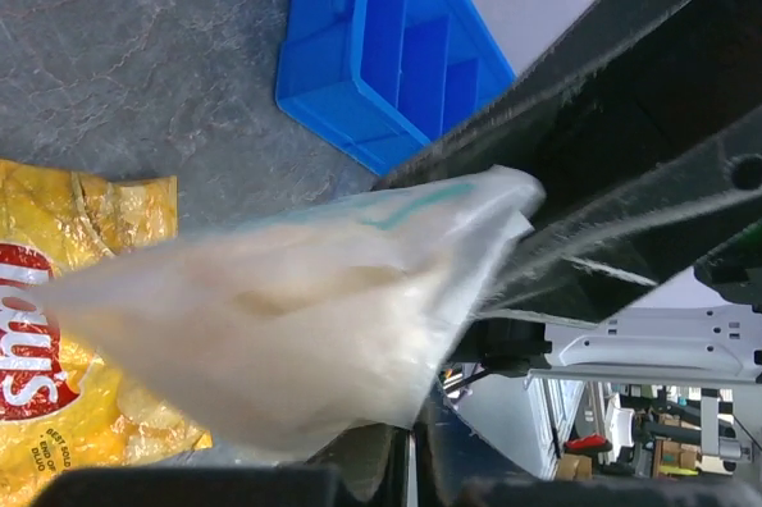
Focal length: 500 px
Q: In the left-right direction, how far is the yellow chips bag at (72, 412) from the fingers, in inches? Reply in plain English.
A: The left/right displacement of the yellow chips bag at (72, 412) relative to the tool tip is 6.9 inches to the left.
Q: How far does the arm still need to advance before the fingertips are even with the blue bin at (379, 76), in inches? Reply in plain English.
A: The along-axis distance from the fingertips to the blue bin at (379, 76) works out to 14.8 inches.
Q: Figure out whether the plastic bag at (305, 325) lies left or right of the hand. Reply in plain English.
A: Relative to the gripper, the plastic bag at (305, 325) is on the left.
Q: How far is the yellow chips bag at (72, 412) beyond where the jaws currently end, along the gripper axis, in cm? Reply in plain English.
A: In the pointing direction, the distance still to close between the jaws and the yellow chips bag at (72, 412) is 4.4 centimeters.
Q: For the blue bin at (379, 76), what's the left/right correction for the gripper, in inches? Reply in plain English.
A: The lateral shift required before the jaws line up with the blue bin at (379, 76) is 1.2 inches to the left.
